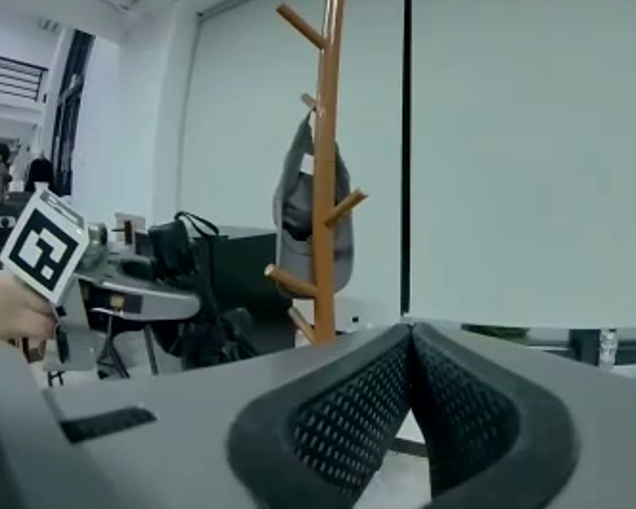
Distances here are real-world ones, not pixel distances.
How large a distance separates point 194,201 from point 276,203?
169.6 centimetres

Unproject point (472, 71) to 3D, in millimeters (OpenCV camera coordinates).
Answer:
(577, -723, 878)

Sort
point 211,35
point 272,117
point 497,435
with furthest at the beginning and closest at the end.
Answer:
point 211,35, point 272,117, point 497,435

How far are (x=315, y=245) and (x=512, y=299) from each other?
36.86 inches

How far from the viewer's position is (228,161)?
170.6 centimetres

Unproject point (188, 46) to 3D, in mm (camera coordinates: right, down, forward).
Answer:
(-1036, -1396, 1799)

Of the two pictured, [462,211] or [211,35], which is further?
[211,35]

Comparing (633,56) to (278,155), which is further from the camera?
(278,155)

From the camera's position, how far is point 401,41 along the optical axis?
1.021m

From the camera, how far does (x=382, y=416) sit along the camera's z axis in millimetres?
95

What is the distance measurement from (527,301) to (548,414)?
3.835 ft

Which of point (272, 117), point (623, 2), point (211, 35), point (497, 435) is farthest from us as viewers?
point (211, 35)

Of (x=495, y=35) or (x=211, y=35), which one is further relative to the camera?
(x=211, y=35)

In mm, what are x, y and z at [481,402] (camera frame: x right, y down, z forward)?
(41, 43, 69)

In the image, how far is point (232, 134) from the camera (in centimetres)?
166.4

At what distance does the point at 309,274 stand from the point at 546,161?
3.143ft

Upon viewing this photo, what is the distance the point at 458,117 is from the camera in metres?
0.953

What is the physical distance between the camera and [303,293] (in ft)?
1.467

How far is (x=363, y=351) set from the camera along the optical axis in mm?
96

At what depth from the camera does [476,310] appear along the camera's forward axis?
3.506 feet

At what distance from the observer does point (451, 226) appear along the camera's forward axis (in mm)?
1059

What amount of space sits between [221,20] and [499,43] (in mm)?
1834

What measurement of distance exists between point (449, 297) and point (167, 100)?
2095mm
